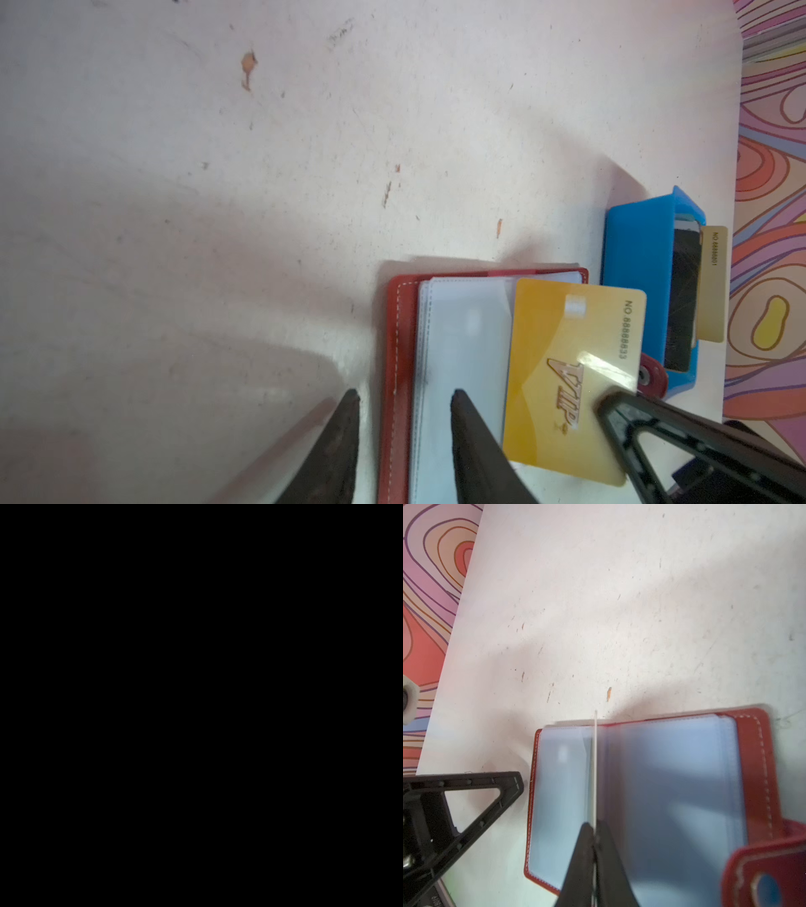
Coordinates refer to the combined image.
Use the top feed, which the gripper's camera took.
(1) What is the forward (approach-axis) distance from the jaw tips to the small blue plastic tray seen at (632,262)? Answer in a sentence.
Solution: Counting only the direction the gripper points, the small blue plastic tray seen at (632,262) is ahead of the jaw tips by 10.9cm.
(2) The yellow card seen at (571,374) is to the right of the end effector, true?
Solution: Yep.
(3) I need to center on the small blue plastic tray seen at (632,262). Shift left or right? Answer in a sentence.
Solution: Relative to the end effector, the small blue plastic tray seen at (632,262) falls on the right.
